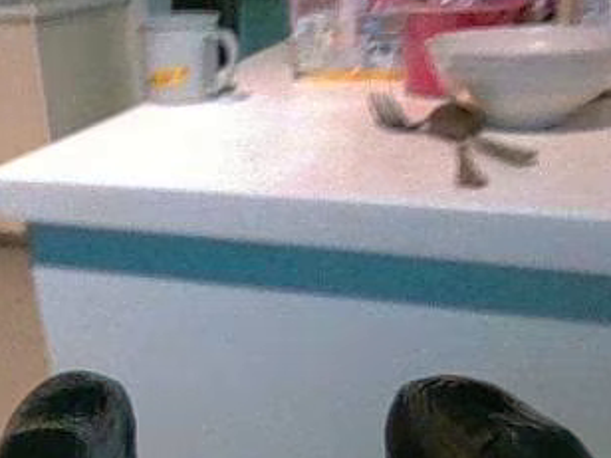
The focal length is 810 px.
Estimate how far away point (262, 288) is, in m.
0.561
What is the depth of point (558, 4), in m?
0.725
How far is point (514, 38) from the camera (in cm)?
68.3
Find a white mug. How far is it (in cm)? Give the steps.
Position in the image: (187, 42)
Endpoints: (145, 59), (236, 53)
Size in the image = √((236 - 145)² + (59 - 53)²) = 91 px
Actual size ≈ 9.3 cm
Distance = focal length · actual size / size in the image = 810 · 9.3 / 91 = 82.8 cm
